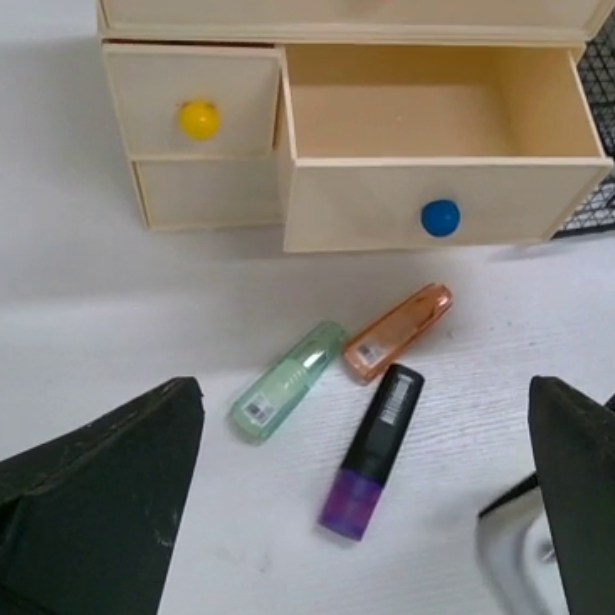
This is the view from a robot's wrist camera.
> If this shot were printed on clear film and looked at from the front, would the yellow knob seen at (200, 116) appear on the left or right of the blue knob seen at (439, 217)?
Left.
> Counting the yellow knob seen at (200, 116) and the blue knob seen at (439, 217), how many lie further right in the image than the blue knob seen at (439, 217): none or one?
None.
